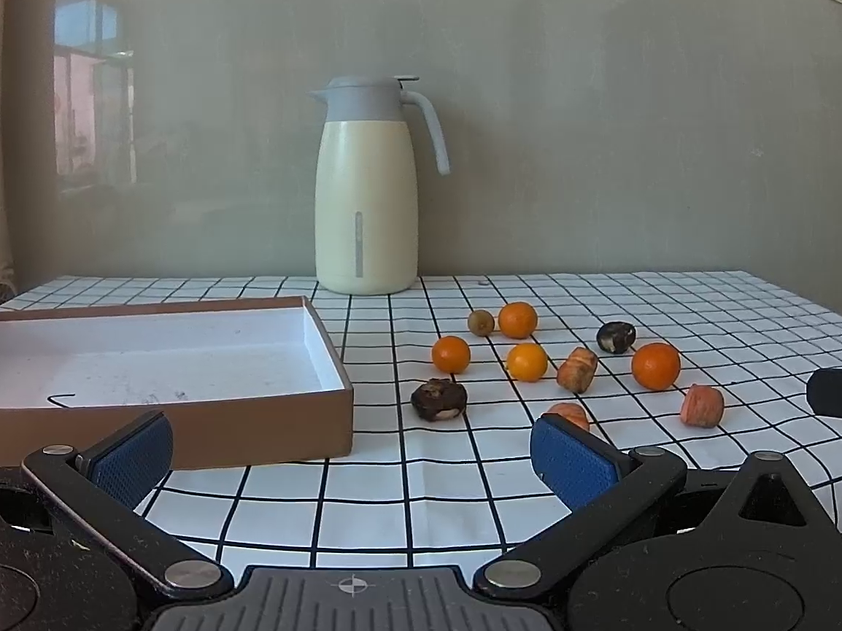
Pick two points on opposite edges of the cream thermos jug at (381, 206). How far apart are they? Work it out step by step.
True size ≈ 27.0 cm
Edges: (379, 78), (384, 293)
Size in pixels = √((384 − 379)² + (293 − 78)²) = 215 px
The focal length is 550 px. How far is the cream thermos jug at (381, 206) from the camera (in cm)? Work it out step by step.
Distance = focal length × true size / size in pixels = 550 × 27.0 / 215 = 69.1 cm
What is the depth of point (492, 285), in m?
0.723
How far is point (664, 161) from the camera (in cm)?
75.1
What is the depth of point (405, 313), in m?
0.618
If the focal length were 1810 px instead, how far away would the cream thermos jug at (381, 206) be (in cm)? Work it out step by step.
Distance = focal length × true size / size in pixels = 1810 × 27.0 / 215 = 227.3 cm
